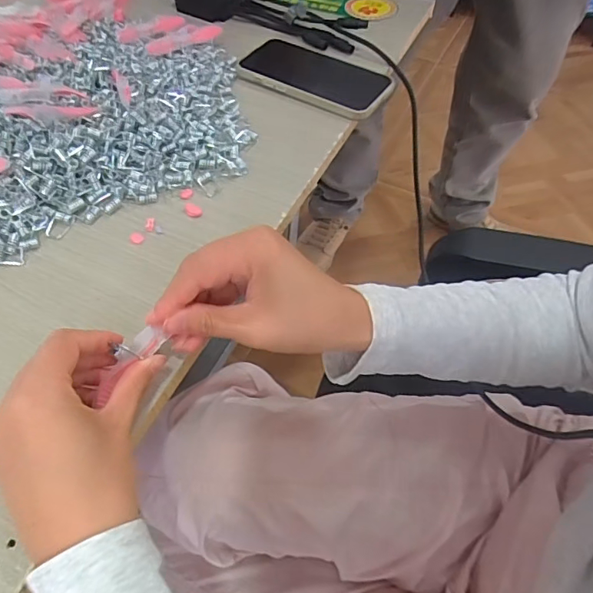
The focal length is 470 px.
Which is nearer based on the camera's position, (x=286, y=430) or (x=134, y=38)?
(x=286, y=430)

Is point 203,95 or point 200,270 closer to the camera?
point 200,270

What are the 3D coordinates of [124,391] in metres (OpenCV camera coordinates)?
(-0.091, 0.049, 0.240)

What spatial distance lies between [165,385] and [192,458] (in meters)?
0.06

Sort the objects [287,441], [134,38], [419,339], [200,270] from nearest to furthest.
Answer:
[200,270], [419,339], [287,441], [134,38]

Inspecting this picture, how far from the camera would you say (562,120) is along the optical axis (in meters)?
1.69

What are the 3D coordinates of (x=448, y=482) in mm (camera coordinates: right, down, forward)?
(110, 139, 373)

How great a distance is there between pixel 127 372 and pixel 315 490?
0.16m

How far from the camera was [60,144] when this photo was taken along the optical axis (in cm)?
35.2

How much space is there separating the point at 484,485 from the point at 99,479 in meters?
0.30

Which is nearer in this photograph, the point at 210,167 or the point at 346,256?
the point at 210,167

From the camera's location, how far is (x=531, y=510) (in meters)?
0.37

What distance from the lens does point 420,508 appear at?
0.37 metres

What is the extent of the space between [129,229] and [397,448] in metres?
0.26

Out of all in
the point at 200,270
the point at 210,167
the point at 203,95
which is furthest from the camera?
the point at 203,95

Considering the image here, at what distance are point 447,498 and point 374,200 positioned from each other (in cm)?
109.3

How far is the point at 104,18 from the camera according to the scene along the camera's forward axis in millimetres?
515

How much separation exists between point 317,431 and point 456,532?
0.14 meters

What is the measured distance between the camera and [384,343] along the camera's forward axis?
0.925ft

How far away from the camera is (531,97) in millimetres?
935

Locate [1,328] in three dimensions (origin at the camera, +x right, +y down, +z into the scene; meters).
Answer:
(-0.193, 0.021, 0.290)

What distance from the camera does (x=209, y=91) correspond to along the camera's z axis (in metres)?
0.45

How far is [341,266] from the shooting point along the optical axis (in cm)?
120.9
